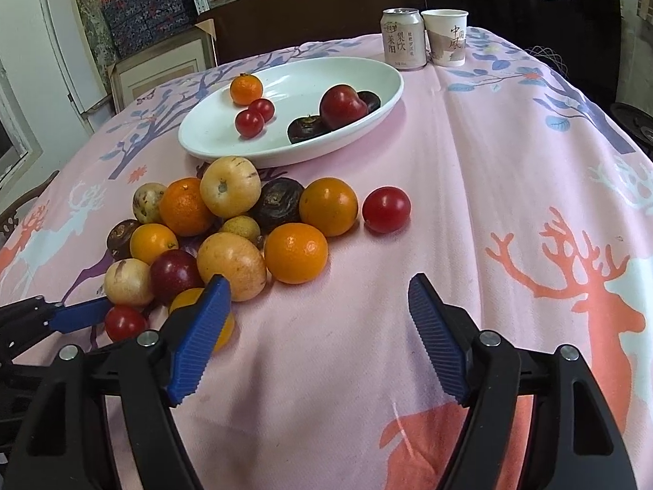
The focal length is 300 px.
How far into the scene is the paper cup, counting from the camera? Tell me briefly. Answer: About 360mm from the camera.
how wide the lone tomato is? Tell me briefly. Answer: 31mm
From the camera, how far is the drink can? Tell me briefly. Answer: About 372mm from the camera.
